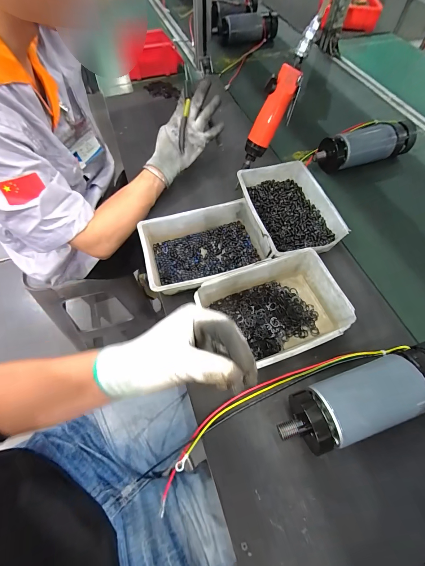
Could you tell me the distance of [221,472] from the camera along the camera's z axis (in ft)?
1.08

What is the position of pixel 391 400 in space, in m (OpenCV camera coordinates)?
(0.208, 0.137, 0.312)

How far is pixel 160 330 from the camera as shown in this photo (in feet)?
0.89

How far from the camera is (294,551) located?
0.29 metres

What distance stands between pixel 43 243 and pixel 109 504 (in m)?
0.42

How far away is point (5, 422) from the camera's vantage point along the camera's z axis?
0.32 meters

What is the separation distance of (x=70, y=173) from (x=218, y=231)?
1.050 ft

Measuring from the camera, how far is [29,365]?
0.34 m

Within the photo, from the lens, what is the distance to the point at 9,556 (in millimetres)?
233

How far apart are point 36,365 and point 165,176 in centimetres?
39.5

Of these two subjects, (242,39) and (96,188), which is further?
(242,39)

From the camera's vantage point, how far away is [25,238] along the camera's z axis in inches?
18.20

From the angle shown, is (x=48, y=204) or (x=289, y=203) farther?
(x=289, y=203)

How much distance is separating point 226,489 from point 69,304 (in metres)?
1.20

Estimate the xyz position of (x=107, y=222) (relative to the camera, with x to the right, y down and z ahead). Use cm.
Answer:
(-19.5, -11.2, 49.6)

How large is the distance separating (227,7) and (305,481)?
1484 millimetres

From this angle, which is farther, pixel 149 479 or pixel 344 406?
pixel 149 479

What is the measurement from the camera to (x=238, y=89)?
2.928 ft

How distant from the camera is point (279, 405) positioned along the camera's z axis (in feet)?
1.21

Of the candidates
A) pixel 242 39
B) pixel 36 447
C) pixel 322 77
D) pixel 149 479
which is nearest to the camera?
pixel 36 447

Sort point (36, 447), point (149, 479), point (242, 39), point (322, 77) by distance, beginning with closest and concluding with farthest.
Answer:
point (36, 447), point (149, 479), point (322, 77), point (242, 39)

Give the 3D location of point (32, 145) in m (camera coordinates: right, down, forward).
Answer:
(-0.281, -0.216, 0.418)

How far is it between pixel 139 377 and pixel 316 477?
0.837 feet
